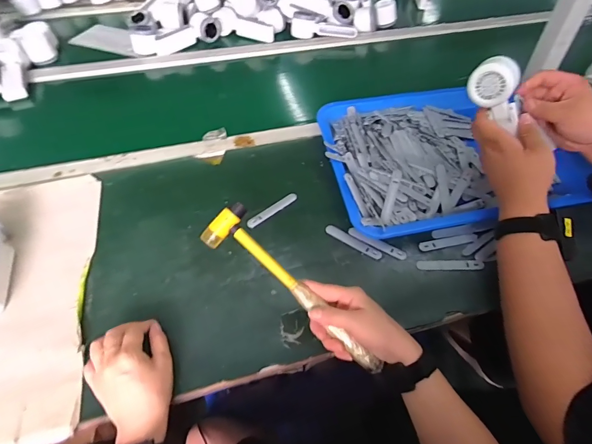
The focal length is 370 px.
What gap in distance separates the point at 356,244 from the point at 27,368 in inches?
17.70

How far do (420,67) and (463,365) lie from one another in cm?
136.0

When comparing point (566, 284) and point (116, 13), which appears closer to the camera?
point (566, 284)

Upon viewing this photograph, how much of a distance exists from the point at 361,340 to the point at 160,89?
2.778ft

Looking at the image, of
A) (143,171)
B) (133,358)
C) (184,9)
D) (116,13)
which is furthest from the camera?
(116,13)

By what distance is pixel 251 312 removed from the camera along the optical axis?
1.643 ft

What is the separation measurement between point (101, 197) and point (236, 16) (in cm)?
62.5

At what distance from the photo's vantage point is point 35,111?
34.83 inches

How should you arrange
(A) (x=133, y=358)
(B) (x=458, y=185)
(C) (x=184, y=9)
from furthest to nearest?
(C) (x=184, y=9) > (B) (x=458, y=185) > (A) (x=133, y=358)

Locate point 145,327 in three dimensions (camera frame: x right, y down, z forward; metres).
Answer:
(-0.183, 0.129, 0.459)

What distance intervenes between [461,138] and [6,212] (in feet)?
2.552

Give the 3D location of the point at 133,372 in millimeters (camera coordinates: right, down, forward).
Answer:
(-172, 161, 402)

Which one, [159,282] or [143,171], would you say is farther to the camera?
[143,171]

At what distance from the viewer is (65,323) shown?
49.1 cm

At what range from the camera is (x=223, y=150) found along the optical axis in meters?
0.694

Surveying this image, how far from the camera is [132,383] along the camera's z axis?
39.9 cm

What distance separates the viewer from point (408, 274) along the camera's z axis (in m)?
0.526

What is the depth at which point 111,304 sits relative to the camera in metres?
0.508

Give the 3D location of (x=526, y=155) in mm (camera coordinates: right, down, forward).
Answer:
(296, -85, 454)

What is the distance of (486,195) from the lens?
0.597 meters

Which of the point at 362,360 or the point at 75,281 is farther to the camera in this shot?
the point at 75,281

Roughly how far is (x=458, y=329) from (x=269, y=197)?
2.824ft

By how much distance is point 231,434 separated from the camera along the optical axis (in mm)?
647
